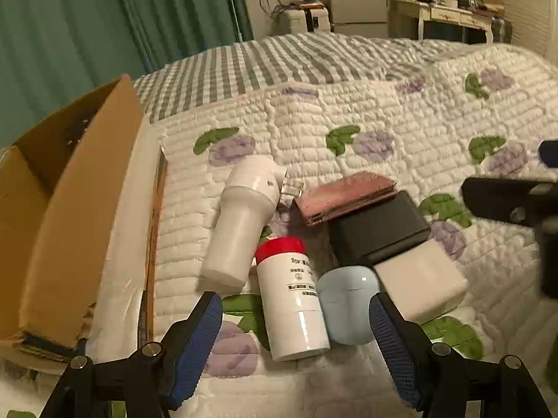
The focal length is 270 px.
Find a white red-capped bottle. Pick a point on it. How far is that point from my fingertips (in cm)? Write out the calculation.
Where the fingertips would meet: at (293, 297), depth ≈ 13.1 cm
White red-capped bottle: at (294, 299), depth ≈ 15.1 cm
Ahead = object depth - fingertip depth = 15.1 - 13.1 = 2.0 cm
Right of the fingertips ≈ 0.0 cm
Down from the fingertips ≈ 0.7 cm
Straight-line distance = sqrt(ahead^2 + right^2 + down^2) = sqrt(2.0^2 + 0.0^2 + 0.7^2) = 2.1 cm
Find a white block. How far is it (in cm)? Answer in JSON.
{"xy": [420, 282], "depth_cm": 15.4}
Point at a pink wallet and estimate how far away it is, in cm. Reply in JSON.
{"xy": [346, 197], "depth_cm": 18.1}
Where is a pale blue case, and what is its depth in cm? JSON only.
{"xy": [348, 304], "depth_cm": 15.0}
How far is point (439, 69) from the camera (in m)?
0.253
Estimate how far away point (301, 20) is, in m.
1.287
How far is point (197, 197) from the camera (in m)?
0.226
